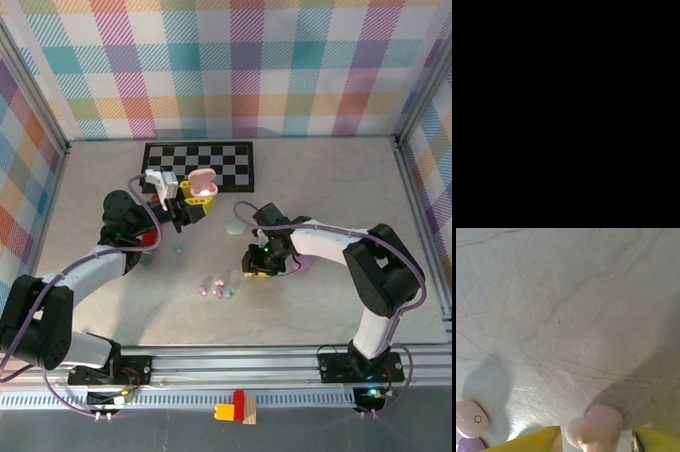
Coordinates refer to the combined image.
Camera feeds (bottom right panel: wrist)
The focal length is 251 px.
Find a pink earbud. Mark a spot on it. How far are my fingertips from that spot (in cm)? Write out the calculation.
Where the fingertips would meet: at (597, 439), depth ≈ 9.3 cm
Pink earbud: at (597, 430), depth ≈ 8.7 cm
Ahead = object depth - fingertip depth = 8.7 - 9.3 = -0.6 cm
Right of the fingertips ≈ 0.0 cm
Down from the fingertips ≈ -0.5 cm
Straight-line distance = √(ahead² + right² + down²) = √((-0.6)² + 0.0² + (-0.5)²) = 0.8 cm
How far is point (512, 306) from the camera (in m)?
0.098
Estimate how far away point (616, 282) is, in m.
0.075
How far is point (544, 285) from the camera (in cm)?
8.7
